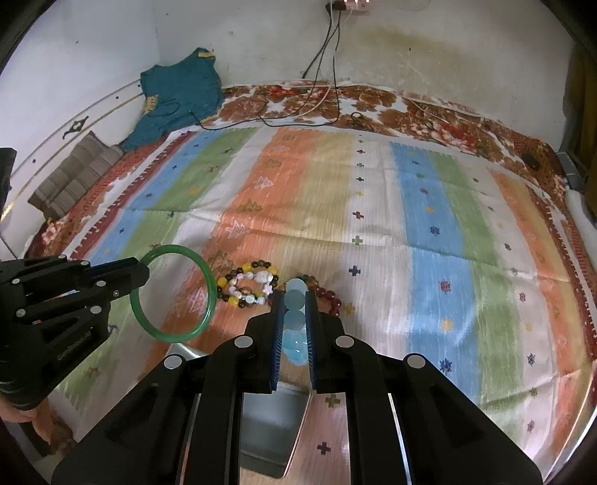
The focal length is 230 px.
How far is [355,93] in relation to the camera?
2.419 feet

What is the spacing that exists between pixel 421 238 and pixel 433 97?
0.785 meters

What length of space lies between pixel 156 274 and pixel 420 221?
45.7 centimetres

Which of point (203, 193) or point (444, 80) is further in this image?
point (444, 80)

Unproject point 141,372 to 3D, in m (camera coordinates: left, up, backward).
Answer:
(0.199, -0.164, -0.208)

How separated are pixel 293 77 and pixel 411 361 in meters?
1.080

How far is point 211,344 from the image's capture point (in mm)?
253

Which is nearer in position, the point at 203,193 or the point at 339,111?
the point at 203,193

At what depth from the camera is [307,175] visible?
0.463 m

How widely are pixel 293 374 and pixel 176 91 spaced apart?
1.090 m

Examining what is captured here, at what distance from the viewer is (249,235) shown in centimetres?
36.2

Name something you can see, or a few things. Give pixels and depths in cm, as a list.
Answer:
- grey metal tray (276, 421): 18.8 cm

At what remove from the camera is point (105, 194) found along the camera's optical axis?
1.599 ft

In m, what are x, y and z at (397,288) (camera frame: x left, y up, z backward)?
(-0.136, -0.061, -0.288)

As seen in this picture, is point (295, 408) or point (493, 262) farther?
point (493, 262)

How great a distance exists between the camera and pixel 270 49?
2.390 feet

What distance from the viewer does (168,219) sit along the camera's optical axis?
392 millimetres

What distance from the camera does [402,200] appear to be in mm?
406
